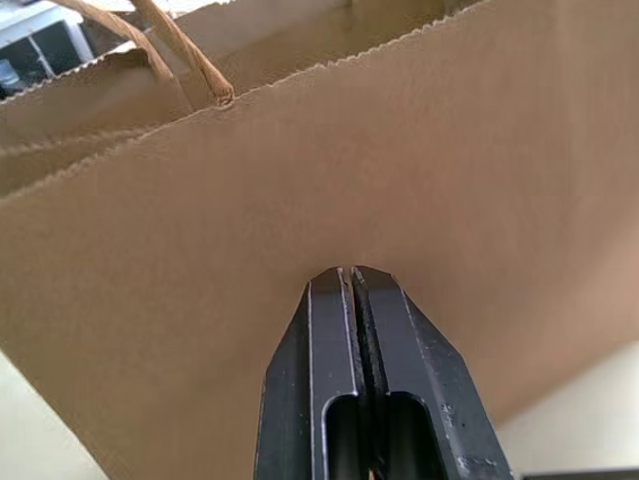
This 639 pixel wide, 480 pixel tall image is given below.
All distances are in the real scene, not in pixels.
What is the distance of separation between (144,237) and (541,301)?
0.360 feet

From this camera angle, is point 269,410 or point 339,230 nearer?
point 269,410

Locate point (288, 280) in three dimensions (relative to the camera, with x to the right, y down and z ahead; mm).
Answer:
(-7, 9, 101)

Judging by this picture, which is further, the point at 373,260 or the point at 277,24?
the point at 277,24

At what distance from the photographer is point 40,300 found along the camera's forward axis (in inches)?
3.40

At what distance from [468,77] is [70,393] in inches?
4.38

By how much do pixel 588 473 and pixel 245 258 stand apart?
0.226 feet

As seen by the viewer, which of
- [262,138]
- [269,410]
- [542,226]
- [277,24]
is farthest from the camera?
[277,24]

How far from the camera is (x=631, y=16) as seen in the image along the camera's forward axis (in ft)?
0.352

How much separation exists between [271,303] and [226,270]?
0.014 metres

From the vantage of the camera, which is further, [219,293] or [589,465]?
[589,465]

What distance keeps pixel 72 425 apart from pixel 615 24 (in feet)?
0.514

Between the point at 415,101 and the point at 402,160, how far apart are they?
0.012 meters

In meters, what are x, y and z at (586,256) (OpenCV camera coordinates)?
(0.078, 0.005, 0.131)

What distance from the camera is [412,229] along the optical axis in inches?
4.16

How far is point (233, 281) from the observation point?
9.8 cm

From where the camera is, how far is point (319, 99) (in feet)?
0.288

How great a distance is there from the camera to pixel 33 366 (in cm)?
9.2

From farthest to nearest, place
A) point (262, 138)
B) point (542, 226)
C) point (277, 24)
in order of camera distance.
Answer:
point (277, 24)
point (542, 226)
point (262, 138)

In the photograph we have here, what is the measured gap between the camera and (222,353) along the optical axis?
0.104 metres

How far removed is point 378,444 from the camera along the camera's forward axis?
6.4 cm

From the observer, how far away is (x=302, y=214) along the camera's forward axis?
96 mm

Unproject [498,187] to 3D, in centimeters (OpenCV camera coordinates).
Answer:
(4.3, -1.3, 11.0)
